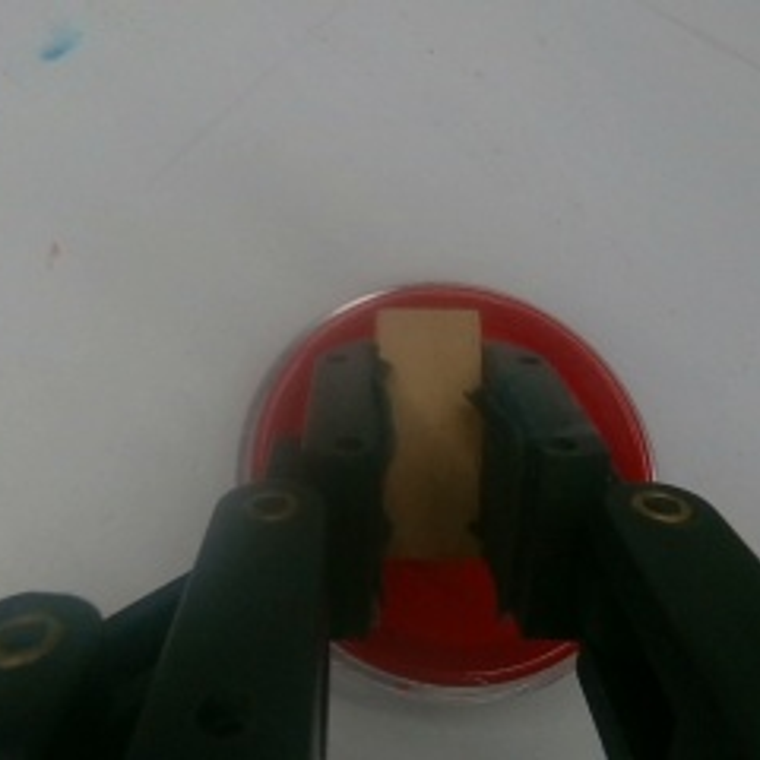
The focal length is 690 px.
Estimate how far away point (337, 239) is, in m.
0.162
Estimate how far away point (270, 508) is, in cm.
7.4
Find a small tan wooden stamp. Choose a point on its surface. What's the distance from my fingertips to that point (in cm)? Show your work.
Where the fingertips would meet: at (423, 419), depth ≈ 11.2 cm
Small tan wooden stamp: at (429, 429), depth ≈ 9.7 cm
Ahead = object depth − fingertip depth = 9.7 − 11.2 = -1.5 cm
Right of the fingertips ≈ 0.0 cm
Down from the fingertips ≈ 0.0 cm
Total distance = √(ahead² + right² + down²) = √((-1.5)² + 0.0² + 0.0²) = 1.5 cm
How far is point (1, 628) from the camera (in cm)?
6.1
